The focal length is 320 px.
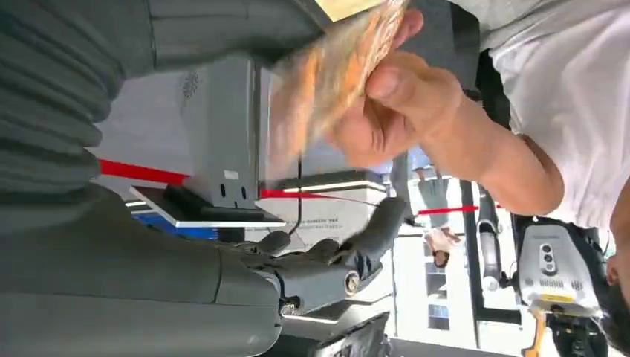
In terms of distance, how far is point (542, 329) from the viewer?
1433 mm

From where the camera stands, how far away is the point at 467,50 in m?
0.716

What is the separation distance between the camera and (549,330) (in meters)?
1.526

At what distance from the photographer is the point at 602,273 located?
134.8 centimetres

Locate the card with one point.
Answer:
(334,67)
